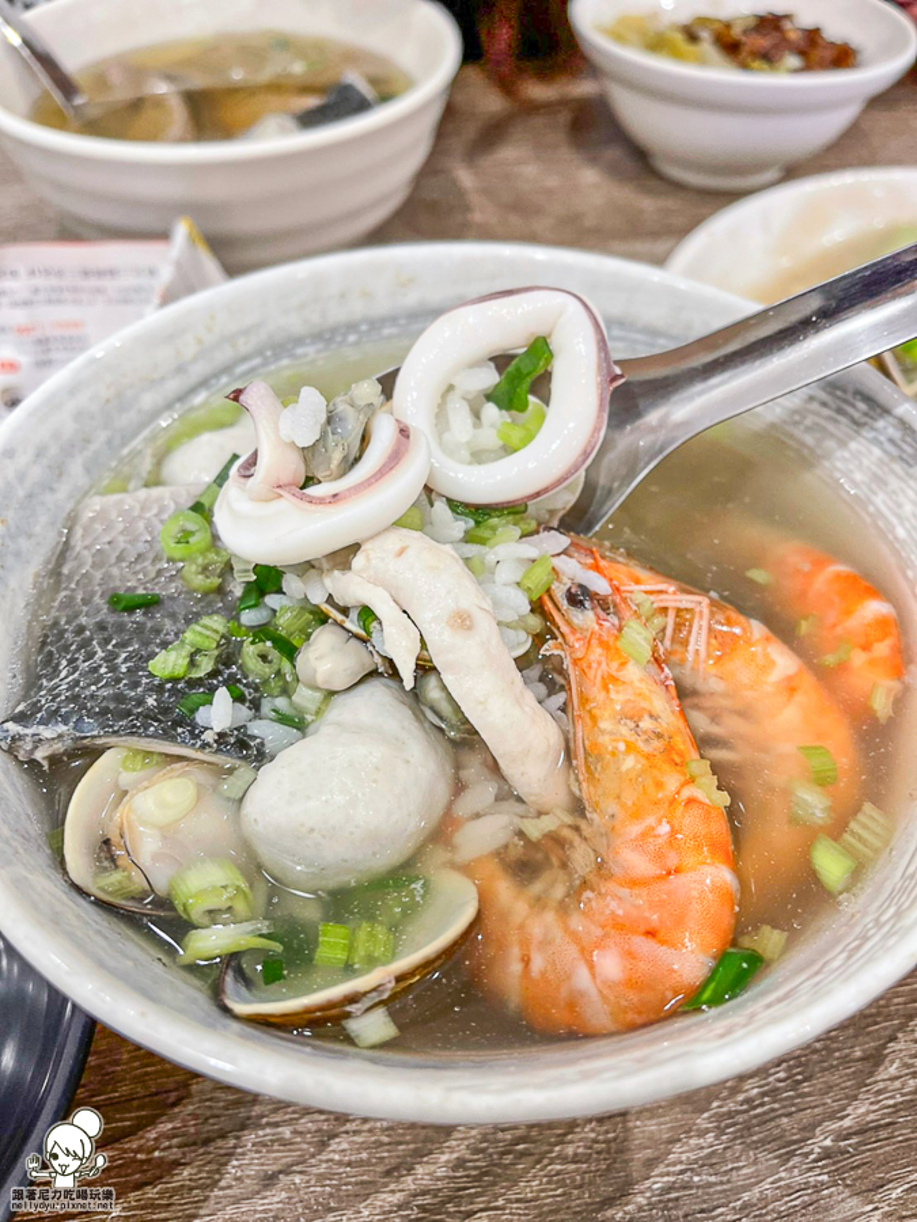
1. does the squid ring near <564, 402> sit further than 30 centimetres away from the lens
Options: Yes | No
No
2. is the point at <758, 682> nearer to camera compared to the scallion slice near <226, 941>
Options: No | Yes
No
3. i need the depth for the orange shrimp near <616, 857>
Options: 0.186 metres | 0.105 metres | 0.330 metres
0.186 metres
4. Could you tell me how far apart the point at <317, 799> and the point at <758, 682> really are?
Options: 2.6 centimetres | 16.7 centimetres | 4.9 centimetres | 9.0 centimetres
9.0 centimetres
